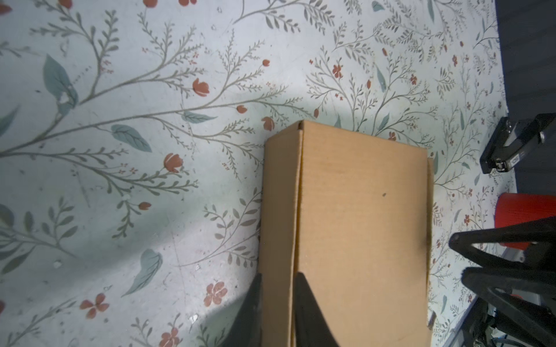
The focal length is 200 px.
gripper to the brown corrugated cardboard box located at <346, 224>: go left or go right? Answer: Pretty sure it's right.
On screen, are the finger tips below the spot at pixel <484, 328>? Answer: No.
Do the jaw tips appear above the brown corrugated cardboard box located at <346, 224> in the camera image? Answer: No.
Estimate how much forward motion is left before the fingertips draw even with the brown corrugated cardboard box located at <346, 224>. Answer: Approximately 3.9 centimetres.
